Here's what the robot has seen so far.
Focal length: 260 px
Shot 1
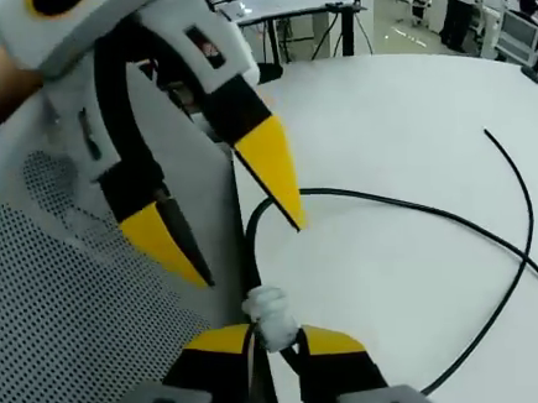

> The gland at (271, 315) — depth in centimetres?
10.7 centimeters
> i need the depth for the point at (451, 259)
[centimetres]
22.3 centimeters
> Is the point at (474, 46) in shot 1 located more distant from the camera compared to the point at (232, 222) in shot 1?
yes
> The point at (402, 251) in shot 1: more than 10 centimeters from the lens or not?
yes
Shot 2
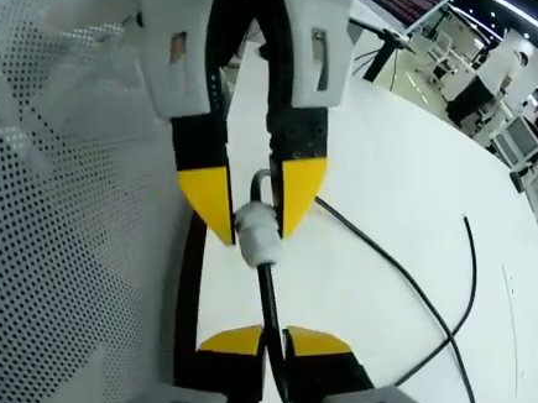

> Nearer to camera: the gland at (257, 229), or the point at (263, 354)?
the point at (263, 354)
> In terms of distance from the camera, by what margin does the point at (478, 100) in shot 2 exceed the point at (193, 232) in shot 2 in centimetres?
236.9 centimeters
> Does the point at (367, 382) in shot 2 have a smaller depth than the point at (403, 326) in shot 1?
yes
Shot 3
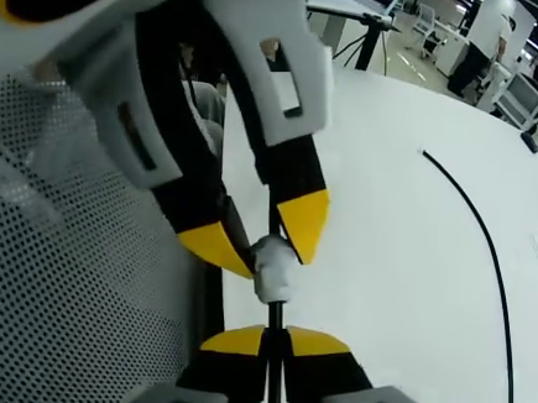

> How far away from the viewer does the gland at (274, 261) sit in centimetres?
11.2 centimeters
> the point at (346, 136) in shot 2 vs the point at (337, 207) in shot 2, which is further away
the point at (346, 136) in shot 2
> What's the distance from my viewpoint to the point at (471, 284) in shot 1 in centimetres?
20.1 centimeters
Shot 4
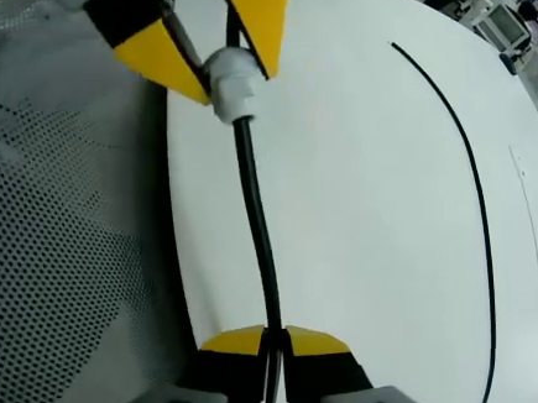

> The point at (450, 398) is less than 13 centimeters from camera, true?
no
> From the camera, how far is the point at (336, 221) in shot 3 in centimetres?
27.0 centimeters
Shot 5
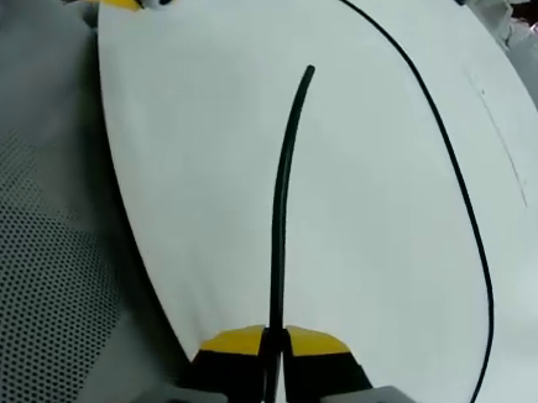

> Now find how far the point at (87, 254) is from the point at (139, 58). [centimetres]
18.3 centimeters
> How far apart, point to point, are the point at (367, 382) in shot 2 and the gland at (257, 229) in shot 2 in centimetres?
7.6 centimeters
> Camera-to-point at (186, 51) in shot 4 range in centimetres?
8.1 centimeters
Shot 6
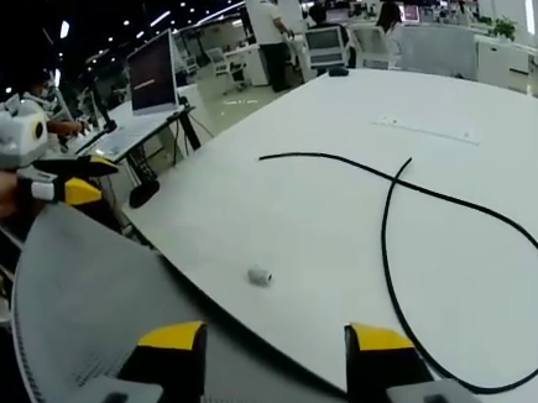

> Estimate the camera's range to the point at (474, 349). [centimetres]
18.5 centimeters
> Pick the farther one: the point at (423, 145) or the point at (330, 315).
the point at (423, 145)
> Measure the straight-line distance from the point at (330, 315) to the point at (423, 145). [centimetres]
42.8 centimeters
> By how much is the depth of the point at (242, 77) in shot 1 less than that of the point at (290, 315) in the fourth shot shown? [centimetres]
8.7 centimeters
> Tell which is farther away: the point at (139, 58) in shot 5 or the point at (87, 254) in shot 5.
the point at (139, 58) in shot 5
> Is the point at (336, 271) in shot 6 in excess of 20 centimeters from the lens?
yes
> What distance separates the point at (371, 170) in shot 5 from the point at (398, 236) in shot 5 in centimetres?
6.7 centimeters
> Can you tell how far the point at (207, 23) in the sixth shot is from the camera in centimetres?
483.4 centimeters
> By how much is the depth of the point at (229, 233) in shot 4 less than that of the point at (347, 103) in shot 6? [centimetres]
58.9 centimeters
